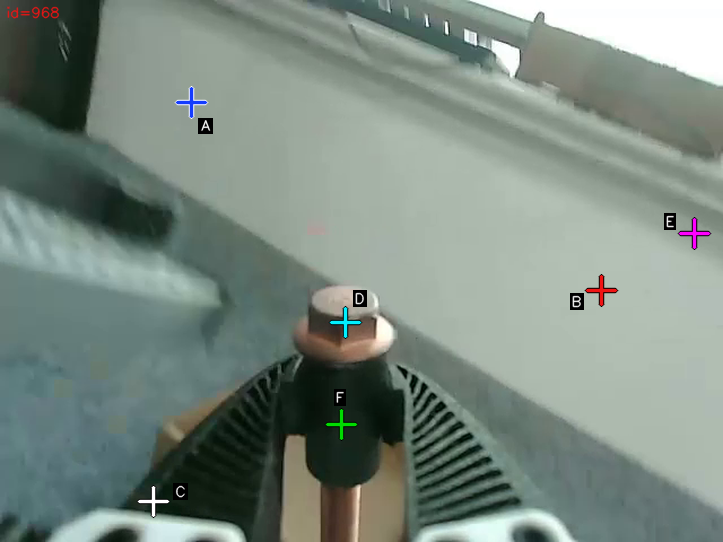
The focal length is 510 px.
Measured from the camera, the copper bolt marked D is 0.105 metres away.
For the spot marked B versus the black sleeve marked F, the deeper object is the spot marked B.
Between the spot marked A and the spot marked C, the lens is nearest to the spot marked C.
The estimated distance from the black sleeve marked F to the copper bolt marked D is 0.024 metres.
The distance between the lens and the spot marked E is 0.392 metres.
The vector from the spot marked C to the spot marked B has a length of 0.430 metres.
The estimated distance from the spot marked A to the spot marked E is 0.558 metres.
